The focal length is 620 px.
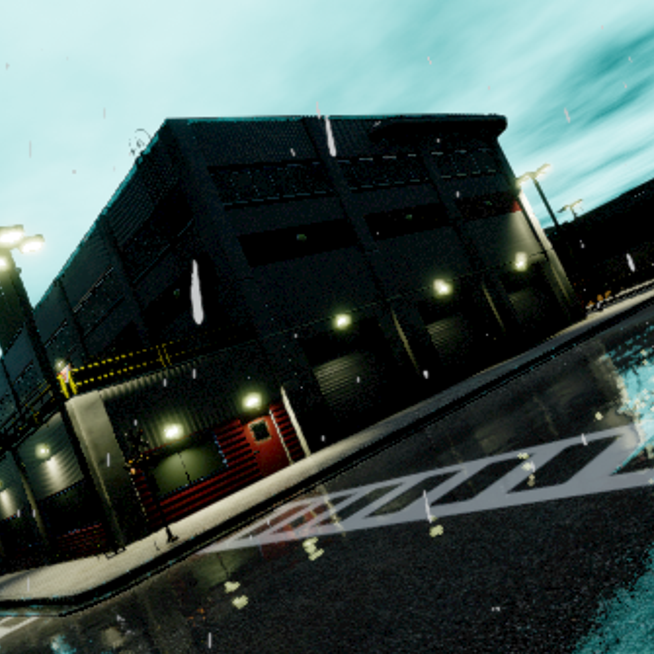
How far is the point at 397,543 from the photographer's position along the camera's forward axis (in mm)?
8109

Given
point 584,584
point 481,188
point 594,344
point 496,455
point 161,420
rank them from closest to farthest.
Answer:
point 584,584, point 496,455, point 161,420, point 594,344, point 481,188

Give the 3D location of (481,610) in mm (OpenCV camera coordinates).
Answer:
(1206, 2289, 5205)

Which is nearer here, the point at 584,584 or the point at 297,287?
the point at 584,584

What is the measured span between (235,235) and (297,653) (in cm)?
2119

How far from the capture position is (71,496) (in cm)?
2157

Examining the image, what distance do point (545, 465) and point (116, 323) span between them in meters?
28.1

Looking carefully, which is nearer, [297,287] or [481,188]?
[297,287]

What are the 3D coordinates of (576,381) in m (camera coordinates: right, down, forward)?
(6.10, 1.38, 16.45)

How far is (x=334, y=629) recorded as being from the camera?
5981 mm

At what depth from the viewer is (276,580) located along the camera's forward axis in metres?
8.61

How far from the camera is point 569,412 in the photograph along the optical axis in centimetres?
1252

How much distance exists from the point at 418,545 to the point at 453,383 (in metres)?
24.7

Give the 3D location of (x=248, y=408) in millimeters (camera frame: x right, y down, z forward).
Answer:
(-3044, 3078, 23137)

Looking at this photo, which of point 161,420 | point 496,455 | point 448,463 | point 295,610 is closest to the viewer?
point 295,610

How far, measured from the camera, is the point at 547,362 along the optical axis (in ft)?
83.5

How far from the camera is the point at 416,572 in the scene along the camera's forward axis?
670 centimetres

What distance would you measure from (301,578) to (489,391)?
15.7m

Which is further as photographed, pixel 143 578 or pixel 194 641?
pixel 143 578

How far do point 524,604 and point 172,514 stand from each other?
54.7ft

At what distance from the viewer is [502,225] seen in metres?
39.6

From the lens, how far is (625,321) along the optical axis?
29.9 m

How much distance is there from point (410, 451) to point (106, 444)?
9545 millimetres
